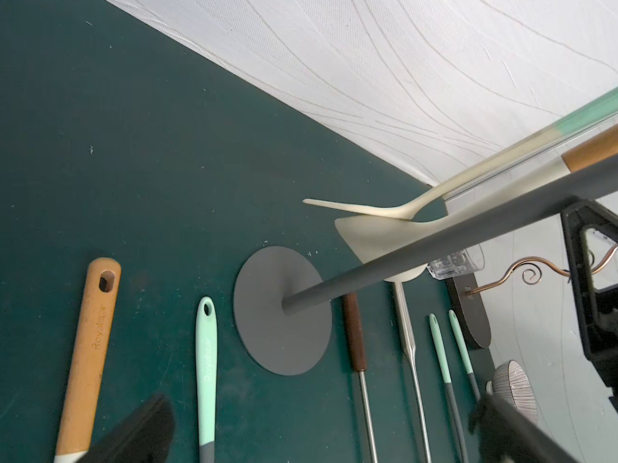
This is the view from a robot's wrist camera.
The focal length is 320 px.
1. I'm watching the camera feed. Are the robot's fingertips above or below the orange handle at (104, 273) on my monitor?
Below
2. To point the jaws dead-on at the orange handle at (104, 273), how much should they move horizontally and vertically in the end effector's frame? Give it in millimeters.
171 mm left and 50 mm down
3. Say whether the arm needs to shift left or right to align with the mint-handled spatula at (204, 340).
Left
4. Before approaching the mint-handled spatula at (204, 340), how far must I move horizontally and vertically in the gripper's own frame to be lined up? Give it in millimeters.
107 mm left and 121 mm down
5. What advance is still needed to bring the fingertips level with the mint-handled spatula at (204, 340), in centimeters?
15.1 cm
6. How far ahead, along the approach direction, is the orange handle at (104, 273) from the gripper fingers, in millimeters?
146 mm
